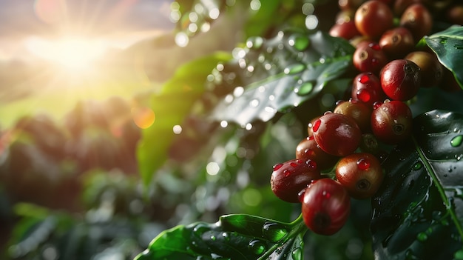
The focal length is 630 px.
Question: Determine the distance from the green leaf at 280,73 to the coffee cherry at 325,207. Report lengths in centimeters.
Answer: The distance from the green leaf at 280,73 to the coffee cherry at 325,207 is 8.1 cm.

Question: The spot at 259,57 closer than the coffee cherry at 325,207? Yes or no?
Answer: No.

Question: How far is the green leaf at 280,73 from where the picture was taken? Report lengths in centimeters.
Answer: The range from the camera to the green leaf at 280,73 is 23.0 cm.

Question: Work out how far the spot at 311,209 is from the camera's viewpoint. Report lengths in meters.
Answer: The distance from the camera to the spot at 311,209 is 0.161 m.

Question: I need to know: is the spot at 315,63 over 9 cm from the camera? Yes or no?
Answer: Yes.

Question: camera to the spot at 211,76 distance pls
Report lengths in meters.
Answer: The camera is separated from the spot at 211,76 by 0.289 m.

